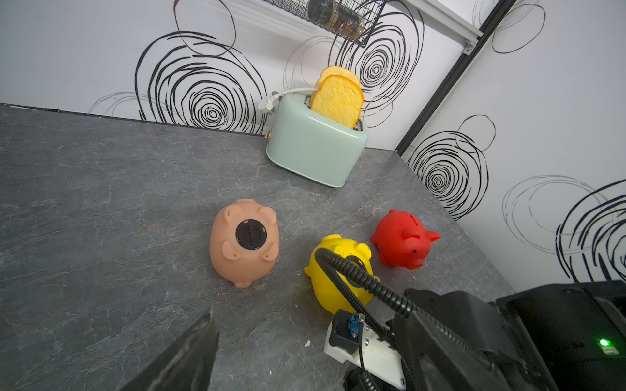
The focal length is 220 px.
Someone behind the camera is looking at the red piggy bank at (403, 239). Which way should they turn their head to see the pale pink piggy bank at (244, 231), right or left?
Left
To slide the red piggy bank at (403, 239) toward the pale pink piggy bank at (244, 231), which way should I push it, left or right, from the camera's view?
Left
